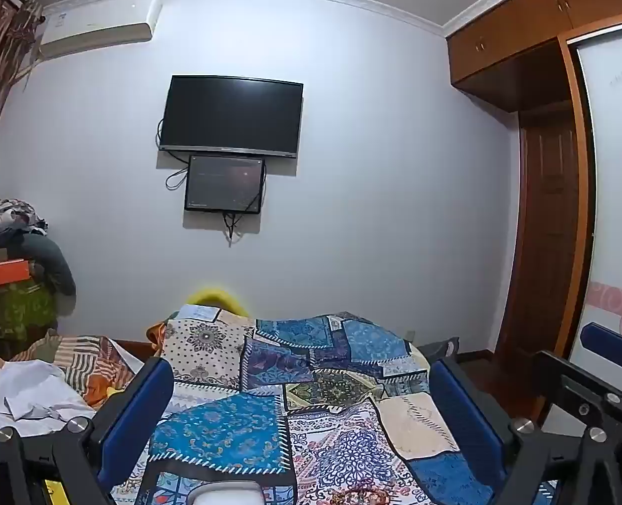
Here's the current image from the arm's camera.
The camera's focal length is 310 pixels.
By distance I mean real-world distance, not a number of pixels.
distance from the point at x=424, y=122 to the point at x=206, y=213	145 centimetres.
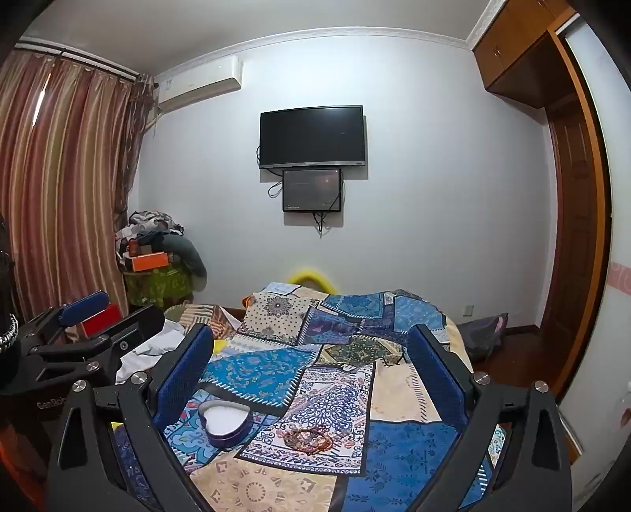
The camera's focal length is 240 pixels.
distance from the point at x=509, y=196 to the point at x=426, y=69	117 centimetres.
